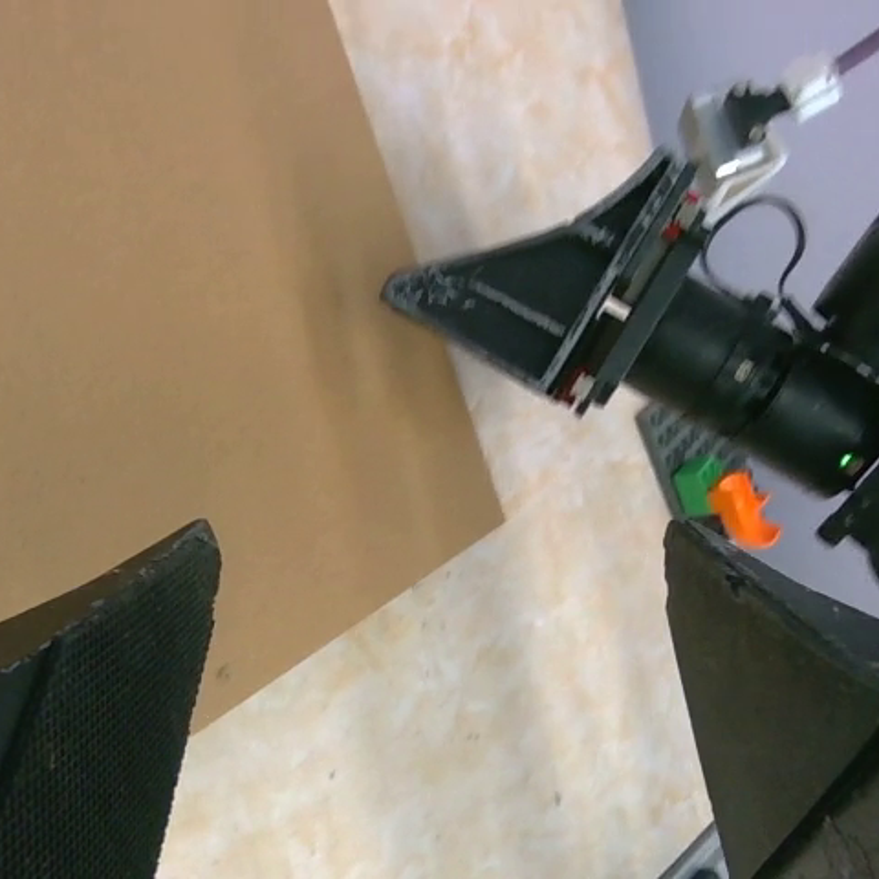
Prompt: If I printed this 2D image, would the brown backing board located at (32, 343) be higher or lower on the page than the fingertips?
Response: higher

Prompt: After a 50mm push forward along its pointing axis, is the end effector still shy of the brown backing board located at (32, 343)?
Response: yep

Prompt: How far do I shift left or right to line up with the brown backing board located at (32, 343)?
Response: left 139mm

